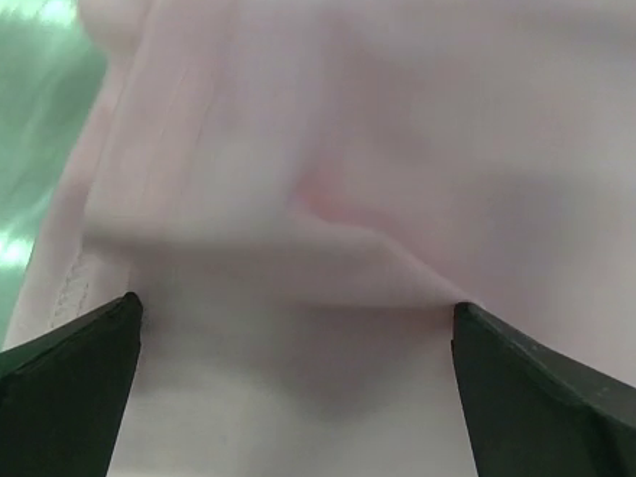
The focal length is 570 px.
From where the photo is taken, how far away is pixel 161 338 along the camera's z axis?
6.03 inches

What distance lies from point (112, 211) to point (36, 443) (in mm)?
59

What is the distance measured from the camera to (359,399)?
16.4 cm

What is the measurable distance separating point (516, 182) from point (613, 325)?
5.7cm

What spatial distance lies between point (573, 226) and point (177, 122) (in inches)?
4.48

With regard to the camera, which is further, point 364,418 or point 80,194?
point 364,418

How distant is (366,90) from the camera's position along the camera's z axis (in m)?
0.145

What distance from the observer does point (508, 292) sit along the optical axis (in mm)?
164

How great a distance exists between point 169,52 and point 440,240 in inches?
3.37

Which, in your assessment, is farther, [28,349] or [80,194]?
[80,194]

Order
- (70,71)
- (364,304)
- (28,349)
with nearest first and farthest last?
1. (28,349)
2. (70,71)
3. (364,304)

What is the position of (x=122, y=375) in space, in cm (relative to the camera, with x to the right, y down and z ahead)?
(-4.7, 3.3, 13.5)

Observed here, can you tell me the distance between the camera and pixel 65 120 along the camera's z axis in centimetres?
13.6

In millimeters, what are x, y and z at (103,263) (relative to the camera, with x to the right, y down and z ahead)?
(-55, 6, 144)

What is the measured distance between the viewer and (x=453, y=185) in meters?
0.156

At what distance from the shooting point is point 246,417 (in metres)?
0.162

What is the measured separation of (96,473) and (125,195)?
6.3cm

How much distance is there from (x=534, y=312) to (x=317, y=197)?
0.075 m

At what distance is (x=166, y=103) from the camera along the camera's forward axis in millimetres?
137

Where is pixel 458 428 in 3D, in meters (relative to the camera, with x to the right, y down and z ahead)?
(0.043, 0.057, 0.170)

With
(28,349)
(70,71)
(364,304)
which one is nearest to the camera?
(28,349)

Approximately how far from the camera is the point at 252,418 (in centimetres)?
16.2
